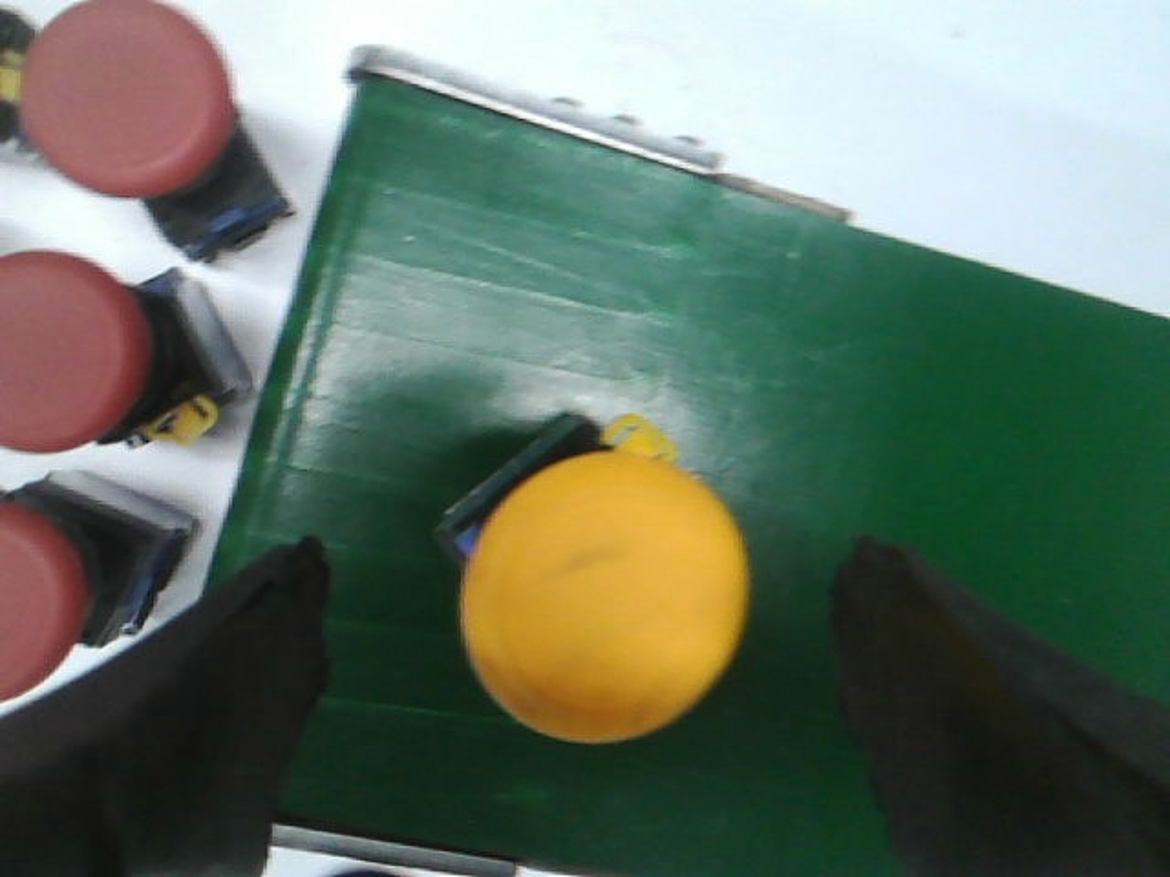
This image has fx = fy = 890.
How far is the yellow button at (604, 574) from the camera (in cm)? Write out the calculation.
Physical size ≈ 3.9 cm
Opposite edges: (604, 452), (604, 740)
Size in pixels = 740 - 452 = 288 px
Depth = focal length × physical size / size in pixels = 890 × 3.9 / 288 = 12.1 cm
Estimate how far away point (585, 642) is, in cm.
12.0
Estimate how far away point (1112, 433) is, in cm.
21.0
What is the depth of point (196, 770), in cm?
8.4
